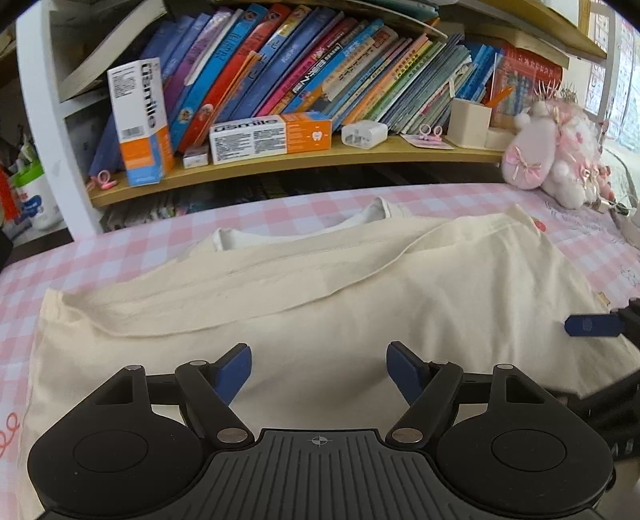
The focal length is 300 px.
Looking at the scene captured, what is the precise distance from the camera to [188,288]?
221 millimetres

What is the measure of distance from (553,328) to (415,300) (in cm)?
12.4

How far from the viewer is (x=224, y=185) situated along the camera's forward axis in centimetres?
42.6

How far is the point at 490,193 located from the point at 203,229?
373 mm

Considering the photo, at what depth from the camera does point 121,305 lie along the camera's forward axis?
20.9 centimetres

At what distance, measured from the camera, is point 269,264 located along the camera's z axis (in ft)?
0.750

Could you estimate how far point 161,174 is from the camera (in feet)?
0.937

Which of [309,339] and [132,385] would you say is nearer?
[132,385]

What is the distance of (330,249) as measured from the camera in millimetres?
239

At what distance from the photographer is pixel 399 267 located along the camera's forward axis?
0.757 ft

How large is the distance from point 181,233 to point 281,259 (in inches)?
5.04

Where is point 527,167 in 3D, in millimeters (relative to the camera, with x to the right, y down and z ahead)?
(314, -165, 354)

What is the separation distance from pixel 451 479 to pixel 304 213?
0.938 feet

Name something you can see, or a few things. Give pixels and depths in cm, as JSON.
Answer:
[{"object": "white charger", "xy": [364, 134], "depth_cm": 33.9}, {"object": "cream pen holder", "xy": [468, 122], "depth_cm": 36.0}, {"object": "cream T-shirt", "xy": [320, 296], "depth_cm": 21.5}, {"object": "pink checked tablecloth", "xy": [100, 264], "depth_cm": 24.7}, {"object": "wooden shelf", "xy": [320, 160], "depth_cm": 33.6}]

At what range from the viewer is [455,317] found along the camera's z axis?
0.194m

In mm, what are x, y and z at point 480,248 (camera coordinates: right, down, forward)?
(150, -26, 254)

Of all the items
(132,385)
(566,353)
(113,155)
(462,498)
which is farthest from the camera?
(113,155)

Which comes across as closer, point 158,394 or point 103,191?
point 158,394
